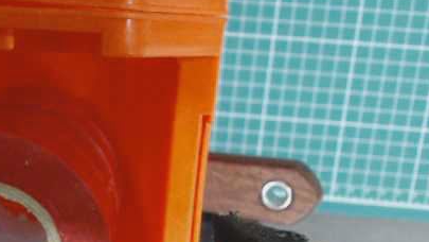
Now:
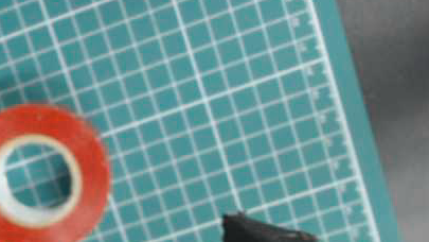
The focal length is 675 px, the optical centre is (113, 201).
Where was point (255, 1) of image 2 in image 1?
out of view
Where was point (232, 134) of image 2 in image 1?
out of view
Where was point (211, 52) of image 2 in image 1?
out of view
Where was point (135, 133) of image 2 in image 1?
out of view
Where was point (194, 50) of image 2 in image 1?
out of view
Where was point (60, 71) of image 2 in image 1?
out of view
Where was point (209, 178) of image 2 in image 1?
out of view
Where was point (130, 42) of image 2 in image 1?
out of view
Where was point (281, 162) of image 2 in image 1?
out of view
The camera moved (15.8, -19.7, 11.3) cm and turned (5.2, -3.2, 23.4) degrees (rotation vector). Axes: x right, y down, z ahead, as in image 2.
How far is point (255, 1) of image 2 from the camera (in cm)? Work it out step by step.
In image 1: out of view, so can't triangulate
Depth by eye ≈ 25.8 cm
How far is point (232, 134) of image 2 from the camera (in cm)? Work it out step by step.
In image 1: out of view, so can't triangulate
Depth by eye ≈ 27.0 cm
